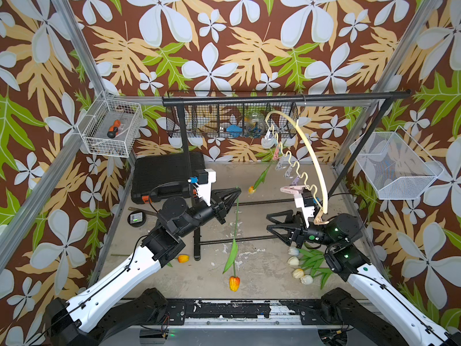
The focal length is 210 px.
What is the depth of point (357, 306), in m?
0.613
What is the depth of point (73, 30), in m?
0.735
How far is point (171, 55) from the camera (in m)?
0.818
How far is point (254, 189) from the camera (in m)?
0.911
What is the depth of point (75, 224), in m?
0.770
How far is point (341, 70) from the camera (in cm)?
86.2
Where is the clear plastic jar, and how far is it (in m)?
(255, 126), 0.989 m
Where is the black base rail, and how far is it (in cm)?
(139, 312), 58.5 cm
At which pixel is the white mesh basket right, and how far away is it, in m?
(396, 167), 0.826 m
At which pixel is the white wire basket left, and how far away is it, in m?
(110, 127), 0.815 m
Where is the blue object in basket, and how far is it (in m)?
(233, 130), 0.965 m
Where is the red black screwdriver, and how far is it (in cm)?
(113, 131), 81.3 cm
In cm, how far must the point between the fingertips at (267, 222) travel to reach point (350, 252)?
22.9
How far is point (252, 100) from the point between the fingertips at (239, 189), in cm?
23.8
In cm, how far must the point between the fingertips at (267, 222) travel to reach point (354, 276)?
24.7
